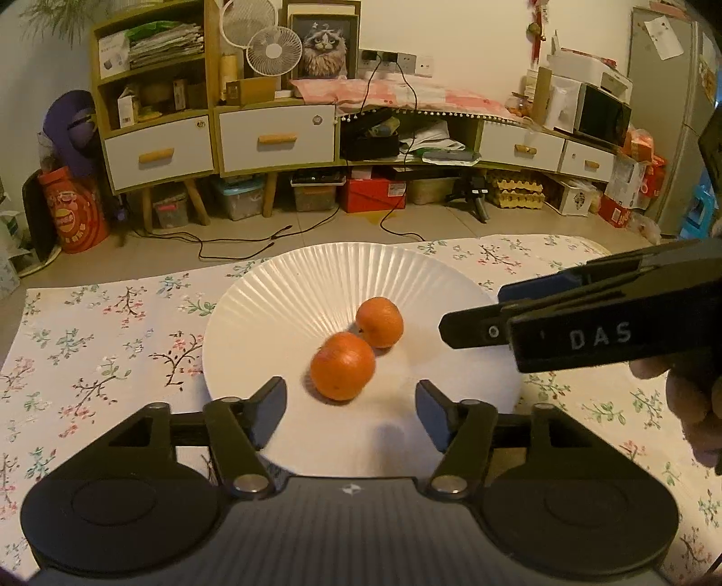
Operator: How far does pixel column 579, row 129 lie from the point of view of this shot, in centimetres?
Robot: approx. 107.9 cm
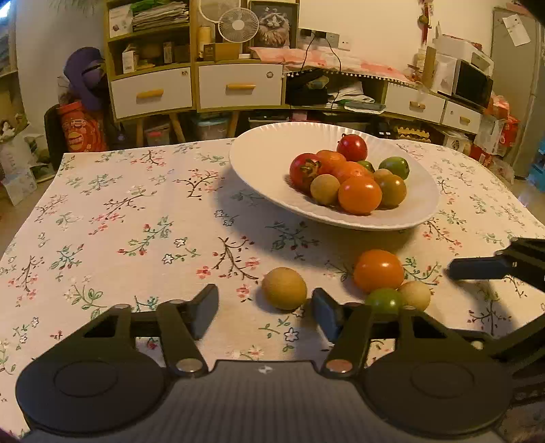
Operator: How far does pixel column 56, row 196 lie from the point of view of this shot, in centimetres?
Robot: approx. 24.3 cm
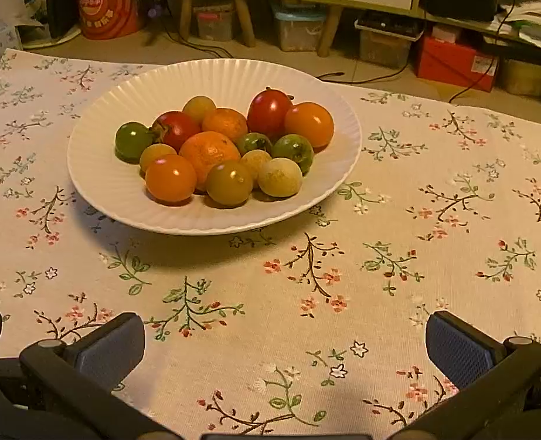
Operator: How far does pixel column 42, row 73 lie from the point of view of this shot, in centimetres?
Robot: approx. 46.2 cm
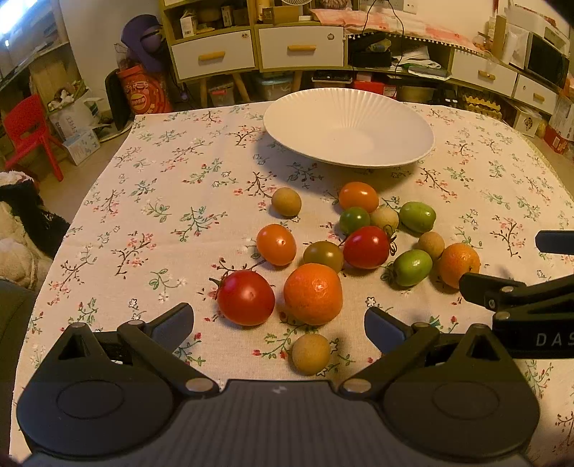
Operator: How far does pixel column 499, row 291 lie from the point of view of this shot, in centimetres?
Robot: approx. 10.2 cm
